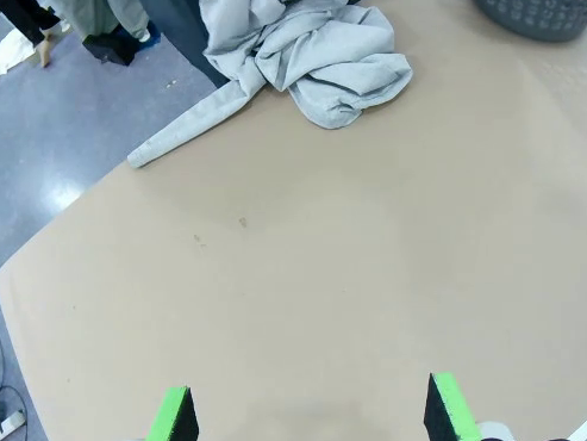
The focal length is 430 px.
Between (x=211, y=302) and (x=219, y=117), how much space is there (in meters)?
0.23

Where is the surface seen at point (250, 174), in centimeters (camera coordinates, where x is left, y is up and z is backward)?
(4.9, 5.3, -49.6)

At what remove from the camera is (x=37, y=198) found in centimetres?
165.1

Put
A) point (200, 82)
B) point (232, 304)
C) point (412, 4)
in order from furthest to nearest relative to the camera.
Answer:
point (200, 82) > point (412, 4) > point (232, 304)

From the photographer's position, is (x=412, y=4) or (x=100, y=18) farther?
(x=100, y=18)

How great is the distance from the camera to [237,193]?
0.49 meters

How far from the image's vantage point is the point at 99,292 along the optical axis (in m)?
0.48

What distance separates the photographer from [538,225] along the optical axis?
40.8cm

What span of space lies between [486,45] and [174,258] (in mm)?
478

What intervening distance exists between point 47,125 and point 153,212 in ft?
5.57

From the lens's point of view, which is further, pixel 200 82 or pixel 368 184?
pixel 200 82

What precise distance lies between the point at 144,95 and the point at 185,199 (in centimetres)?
140.6

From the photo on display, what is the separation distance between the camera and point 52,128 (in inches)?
70.07

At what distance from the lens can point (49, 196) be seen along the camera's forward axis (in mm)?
1639

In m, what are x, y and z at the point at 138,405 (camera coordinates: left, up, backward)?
(0.170, -0.204, -0.424)

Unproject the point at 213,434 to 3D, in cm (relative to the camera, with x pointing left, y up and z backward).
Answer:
(8.0, -21.9, -39.9)

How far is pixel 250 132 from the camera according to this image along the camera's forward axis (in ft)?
1.70

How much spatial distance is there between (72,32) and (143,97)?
86.2 centimetres

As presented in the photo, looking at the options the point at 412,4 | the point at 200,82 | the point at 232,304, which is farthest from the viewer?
the point at 200,82

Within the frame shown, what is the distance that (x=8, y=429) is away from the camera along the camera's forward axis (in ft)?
4.25

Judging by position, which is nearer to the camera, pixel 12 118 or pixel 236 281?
pixel 236 281

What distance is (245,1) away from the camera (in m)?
0.47

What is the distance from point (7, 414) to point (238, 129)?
5.299 feet
